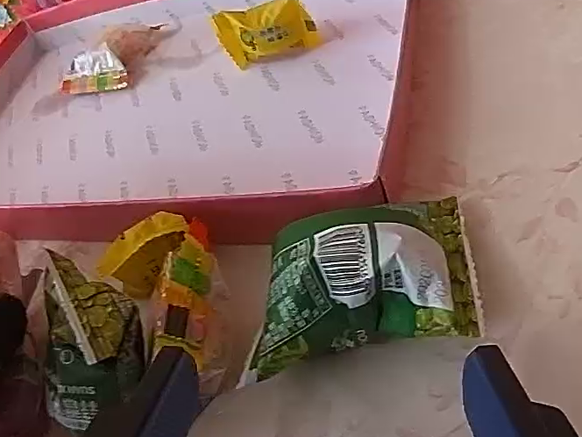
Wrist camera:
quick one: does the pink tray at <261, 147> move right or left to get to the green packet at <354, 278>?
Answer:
Right
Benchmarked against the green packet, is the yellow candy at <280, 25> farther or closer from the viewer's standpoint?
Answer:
Farther
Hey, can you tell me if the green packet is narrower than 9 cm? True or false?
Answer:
True
